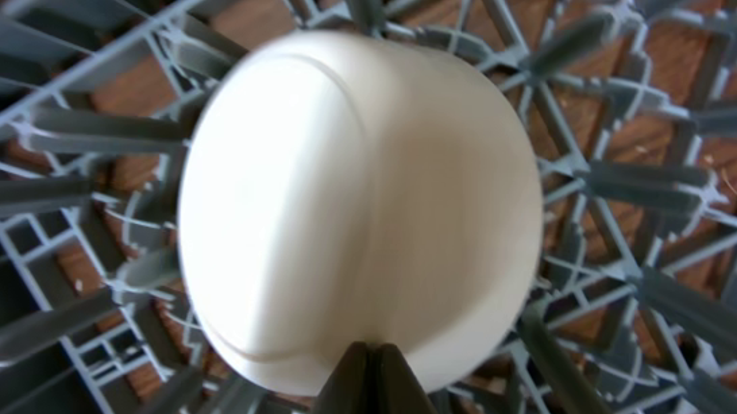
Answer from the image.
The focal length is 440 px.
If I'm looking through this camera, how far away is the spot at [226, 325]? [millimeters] 116 millimetres
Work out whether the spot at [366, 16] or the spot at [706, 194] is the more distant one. the spot at [366, 16]
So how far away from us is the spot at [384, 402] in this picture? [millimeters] 67 millimetres
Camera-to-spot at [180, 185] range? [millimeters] 211 millimetres
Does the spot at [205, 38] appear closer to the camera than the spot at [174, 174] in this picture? yes
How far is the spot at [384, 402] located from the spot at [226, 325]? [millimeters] 63 millimetres
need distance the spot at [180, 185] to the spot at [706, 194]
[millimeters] 204 millimetres
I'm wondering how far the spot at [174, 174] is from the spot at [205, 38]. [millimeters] 100 millimetres
